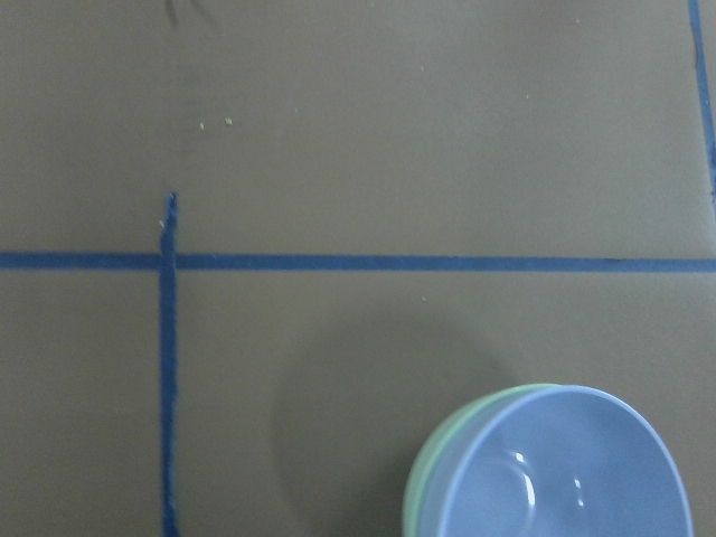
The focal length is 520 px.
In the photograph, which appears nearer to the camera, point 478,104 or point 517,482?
point 517,482

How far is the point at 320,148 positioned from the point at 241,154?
0.049 metres

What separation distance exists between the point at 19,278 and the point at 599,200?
36.7 cm

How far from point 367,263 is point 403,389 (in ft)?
0.264

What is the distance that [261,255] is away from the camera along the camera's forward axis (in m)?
0.310

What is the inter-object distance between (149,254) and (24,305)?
0.228 ft

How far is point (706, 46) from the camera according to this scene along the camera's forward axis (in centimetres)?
41.2

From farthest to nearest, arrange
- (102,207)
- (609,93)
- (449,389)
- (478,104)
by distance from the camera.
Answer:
(609,93)
(478,104)
(449,389)
(102,207)

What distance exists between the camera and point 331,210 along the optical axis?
32.3cm

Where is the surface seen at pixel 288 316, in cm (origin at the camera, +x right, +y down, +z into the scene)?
(-4.2, 2.6, 30.9)

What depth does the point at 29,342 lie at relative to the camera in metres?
0.278

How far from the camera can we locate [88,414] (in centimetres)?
27.9

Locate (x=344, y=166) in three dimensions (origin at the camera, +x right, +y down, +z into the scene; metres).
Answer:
(-0.009, -0.067, 0.329)

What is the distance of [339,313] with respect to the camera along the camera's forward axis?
315 mm

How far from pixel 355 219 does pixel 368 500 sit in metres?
0.168

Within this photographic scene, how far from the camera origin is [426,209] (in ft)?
1.106

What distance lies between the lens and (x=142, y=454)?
282mm

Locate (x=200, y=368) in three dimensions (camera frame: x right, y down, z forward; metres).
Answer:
(-0.089, 0.055, 0.294)

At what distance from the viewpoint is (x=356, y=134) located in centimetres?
33.3

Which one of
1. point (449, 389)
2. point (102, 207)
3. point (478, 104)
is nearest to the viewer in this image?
point (102, 207)

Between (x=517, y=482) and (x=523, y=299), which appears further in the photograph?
(x=523, y=299)

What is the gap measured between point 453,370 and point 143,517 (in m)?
0.194

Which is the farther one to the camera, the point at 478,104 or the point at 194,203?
the point at 478,104
